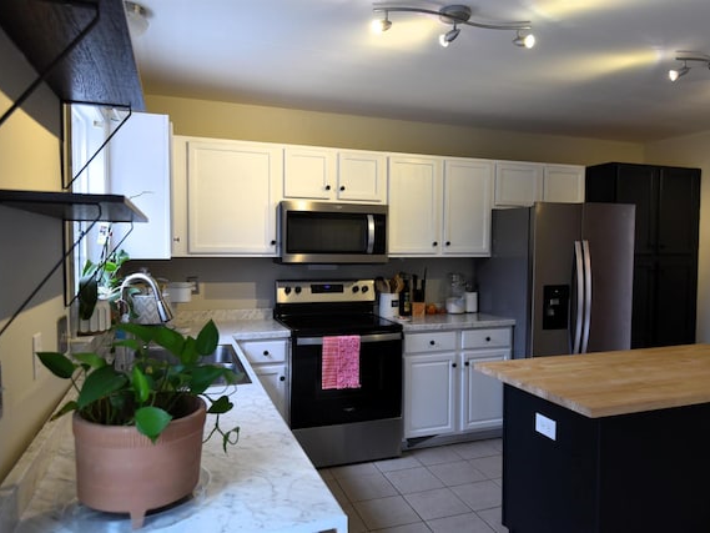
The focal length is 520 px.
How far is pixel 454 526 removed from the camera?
102 inches

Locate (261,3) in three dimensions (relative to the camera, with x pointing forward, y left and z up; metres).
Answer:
(2.14, 0.38, 1.08)

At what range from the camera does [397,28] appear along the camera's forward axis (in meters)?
2.33

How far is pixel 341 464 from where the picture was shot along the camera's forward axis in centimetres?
330

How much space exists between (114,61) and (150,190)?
1.79 metres

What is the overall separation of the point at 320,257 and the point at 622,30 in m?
2.08

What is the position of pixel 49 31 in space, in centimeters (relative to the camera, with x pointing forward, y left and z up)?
(89, 51, 40)

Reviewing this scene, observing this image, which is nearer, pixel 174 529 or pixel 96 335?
pixel 174 529

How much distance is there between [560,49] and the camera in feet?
8.33

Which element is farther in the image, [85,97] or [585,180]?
[585,180]

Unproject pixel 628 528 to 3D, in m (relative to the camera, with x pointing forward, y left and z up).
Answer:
(1.90, -1.02, -0.98)

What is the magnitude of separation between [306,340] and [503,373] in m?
1.37

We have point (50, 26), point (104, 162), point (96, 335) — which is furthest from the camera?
point (104, 162)

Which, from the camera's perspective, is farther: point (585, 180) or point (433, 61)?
point (585, 180)

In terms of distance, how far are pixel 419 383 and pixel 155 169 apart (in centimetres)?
212

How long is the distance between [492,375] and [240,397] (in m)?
1.06

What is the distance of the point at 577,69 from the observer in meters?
2.82

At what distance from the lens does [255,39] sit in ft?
8.25

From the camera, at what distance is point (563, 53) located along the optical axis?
2588mm

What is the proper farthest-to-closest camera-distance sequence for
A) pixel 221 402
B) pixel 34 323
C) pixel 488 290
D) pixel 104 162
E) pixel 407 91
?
pixel 488 290 → pixel 407 91 → pixel 104 162 → pixel 34 323 → pixel 221 402

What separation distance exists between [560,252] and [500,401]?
1154 millimetres

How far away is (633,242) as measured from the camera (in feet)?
12.1

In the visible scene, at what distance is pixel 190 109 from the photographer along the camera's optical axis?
11.6 ft
